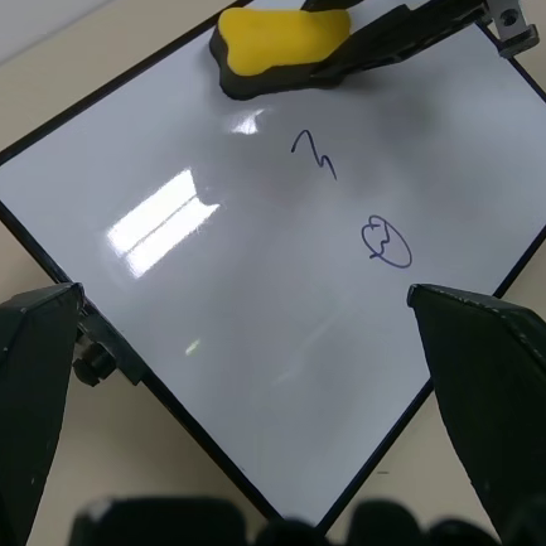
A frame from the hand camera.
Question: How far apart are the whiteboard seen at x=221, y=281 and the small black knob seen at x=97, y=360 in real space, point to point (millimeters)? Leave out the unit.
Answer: 59

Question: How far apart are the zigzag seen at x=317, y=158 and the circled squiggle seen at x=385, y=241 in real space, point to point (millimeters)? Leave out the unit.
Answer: 51

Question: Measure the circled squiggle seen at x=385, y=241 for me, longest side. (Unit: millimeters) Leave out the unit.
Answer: 29

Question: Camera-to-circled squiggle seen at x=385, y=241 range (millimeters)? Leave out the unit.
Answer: 235

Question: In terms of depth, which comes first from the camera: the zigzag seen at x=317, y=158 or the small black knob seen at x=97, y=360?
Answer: small black knob

